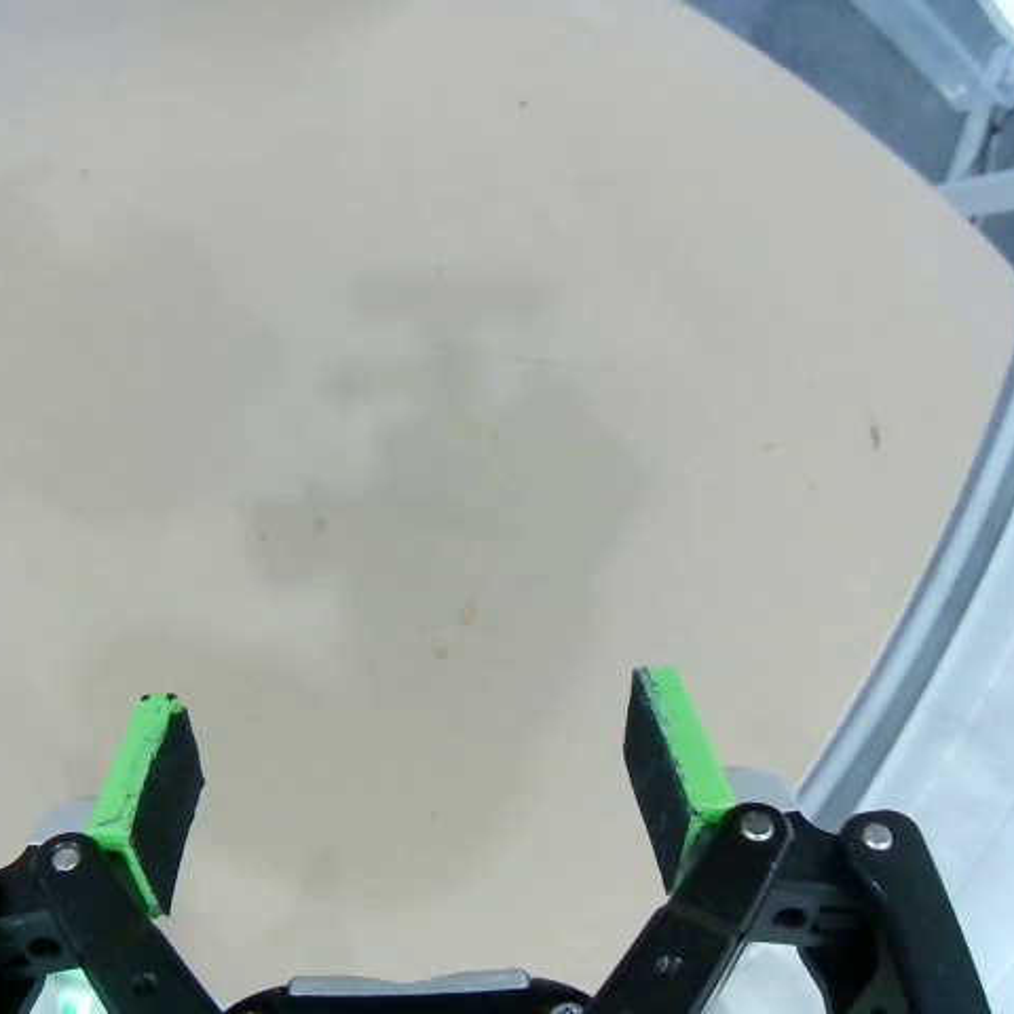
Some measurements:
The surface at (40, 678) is 0.0 centimetres above the table.
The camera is 33.1 centimetres above the table.
